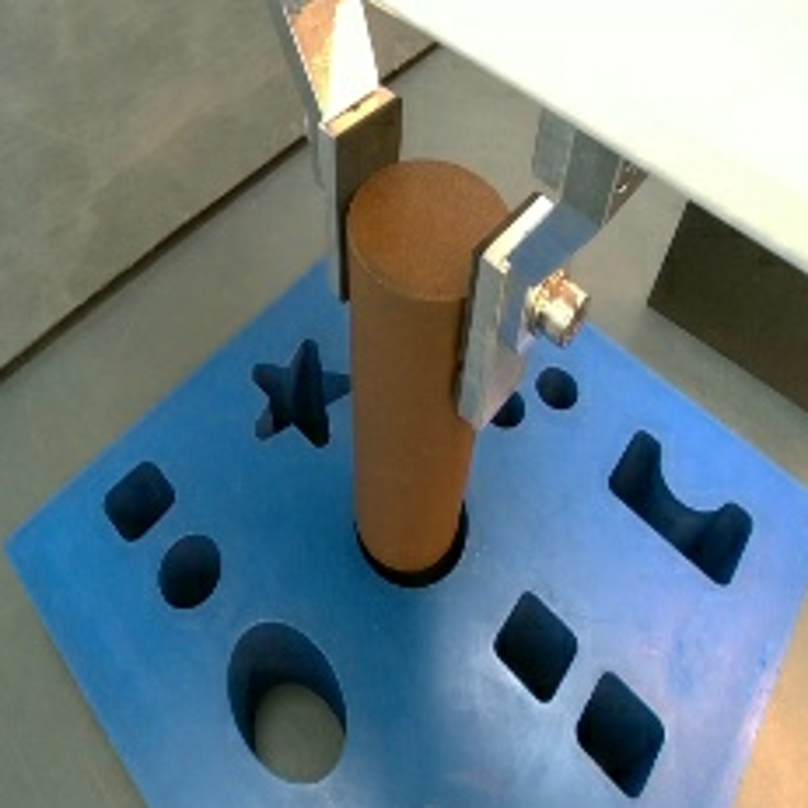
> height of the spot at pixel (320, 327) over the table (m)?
It's 0.050 meters up.
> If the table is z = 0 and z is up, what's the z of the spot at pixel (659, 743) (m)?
It's 0.048 meters up.
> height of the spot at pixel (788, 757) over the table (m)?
It's 0.000 meters up.
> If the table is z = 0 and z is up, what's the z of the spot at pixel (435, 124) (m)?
Its height is 0.000 meters.
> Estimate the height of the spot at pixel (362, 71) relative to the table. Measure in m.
Its height is 0.165 meters.
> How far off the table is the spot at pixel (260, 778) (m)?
Its height is 0.050 meters.
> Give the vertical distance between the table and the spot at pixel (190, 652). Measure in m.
It's 0.050 meters up.
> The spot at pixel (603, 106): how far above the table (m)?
Its height is 0.197 meters.
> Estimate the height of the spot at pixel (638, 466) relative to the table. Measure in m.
It's 0.036 meters up.
